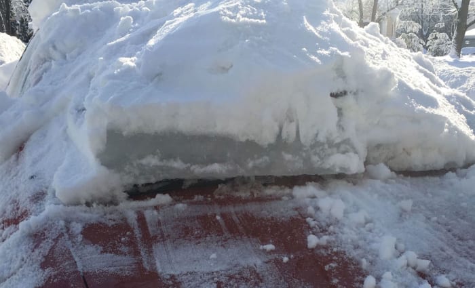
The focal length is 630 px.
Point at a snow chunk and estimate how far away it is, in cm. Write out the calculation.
Location: (379, 172)
Endpoints: (366, 169), (395, 175)
Size in pixels = sqrt((395 - 366)^2 + (175 - 169)^2) = 30 px
Physical size ≈ 9.0 cm
Depth = focal length * physical size / size in pixels = 630 * 9.0 / 30 = 189.0 cm
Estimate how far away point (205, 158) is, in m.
1.752
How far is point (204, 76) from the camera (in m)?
1.765
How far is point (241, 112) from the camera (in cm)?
172.5
